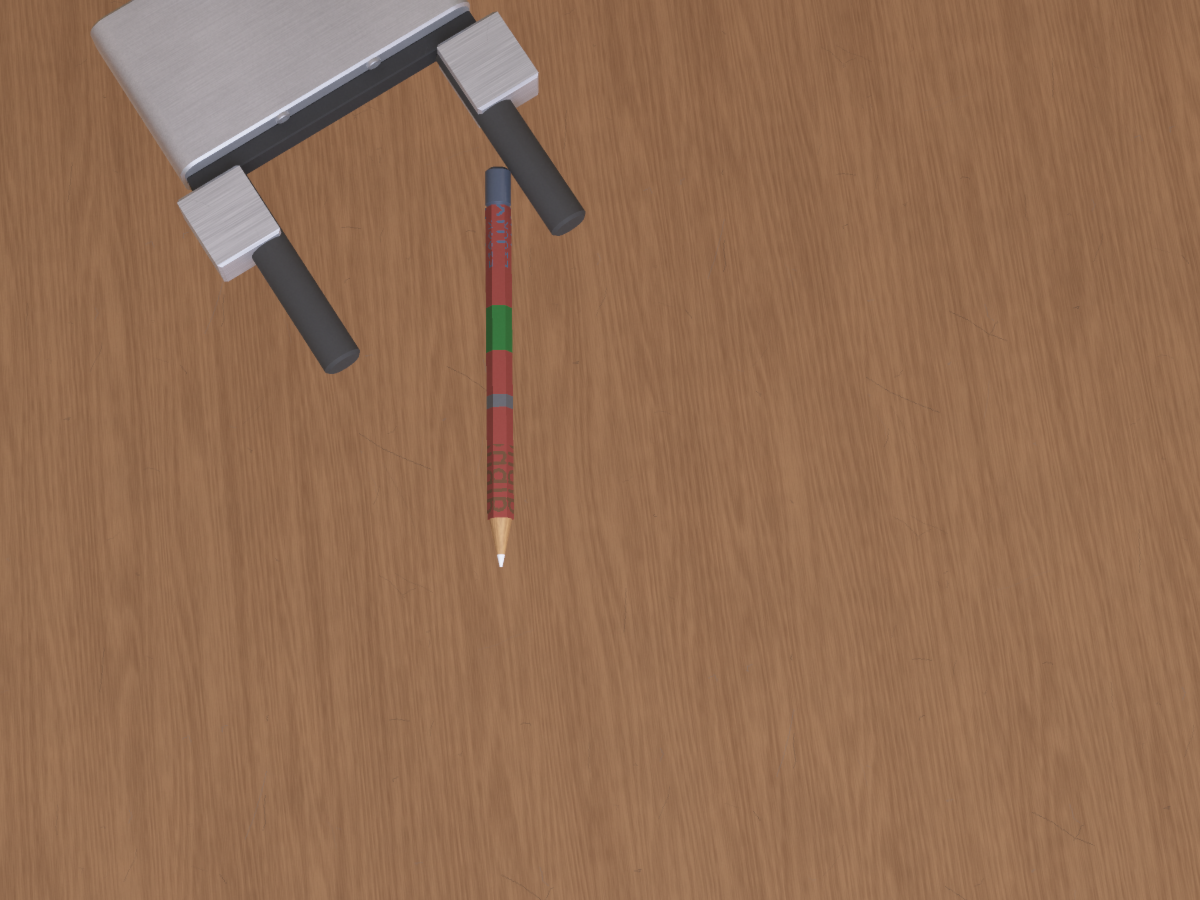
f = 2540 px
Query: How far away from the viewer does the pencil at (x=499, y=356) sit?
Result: That's 0.80 metres.
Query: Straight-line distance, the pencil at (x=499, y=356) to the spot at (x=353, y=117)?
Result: Best guess: 1.13 metres.
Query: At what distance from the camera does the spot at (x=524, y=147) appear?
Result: Somewhere near 0.81 metres.
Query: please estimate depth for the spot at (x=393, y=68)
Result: The depth is 0.82 metres.
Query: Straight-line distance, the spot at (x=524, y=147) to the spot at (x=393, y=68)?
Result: About 0.05 metres.
